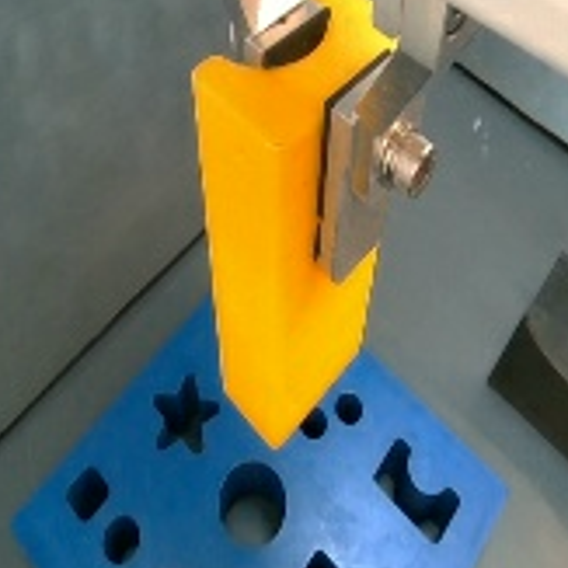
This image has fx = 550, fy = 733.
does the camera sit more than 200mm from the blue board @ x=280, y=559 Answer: yep
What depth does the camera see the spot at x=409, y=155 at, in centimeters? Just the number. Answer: 11.5
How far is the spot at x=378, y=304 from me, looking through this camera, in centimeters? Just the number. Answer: 47.3
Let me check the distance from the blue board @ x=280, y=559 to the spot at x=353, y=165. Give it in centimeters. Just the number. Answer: 25.5
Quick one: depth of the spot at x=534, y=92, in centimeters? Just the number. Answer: 57.4
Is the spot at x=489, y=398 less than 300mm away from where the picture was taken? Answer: nope
